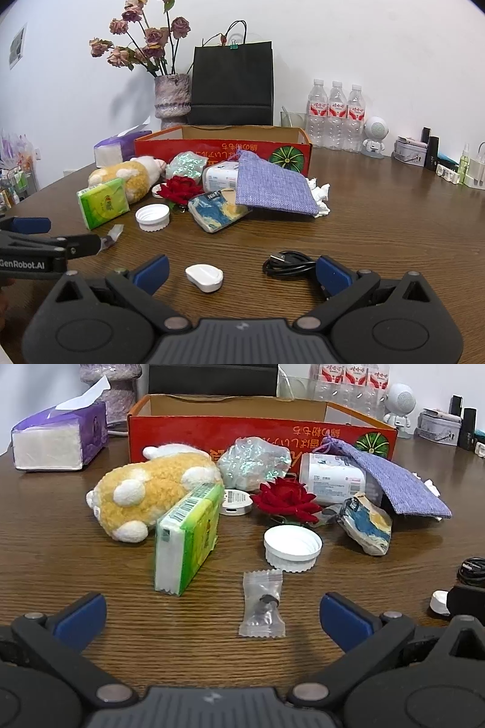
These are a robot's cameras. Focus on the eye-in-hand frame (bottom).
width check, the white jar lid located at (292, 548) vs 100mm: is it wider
no
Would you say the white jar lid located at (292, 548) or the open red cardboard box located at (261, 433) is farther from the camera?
the open red cardboard box
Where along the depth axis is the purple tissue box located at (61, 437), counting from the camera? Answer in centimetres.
approximately 37.2cm
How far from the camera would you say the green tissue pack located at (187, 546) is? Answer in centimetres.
approximately 18.2cm
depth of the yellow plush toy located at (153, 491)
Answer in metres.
approximately 0.240m
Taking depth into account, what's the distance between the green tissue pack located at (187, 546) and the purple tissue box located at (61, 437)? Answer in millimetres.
approximately 278mm
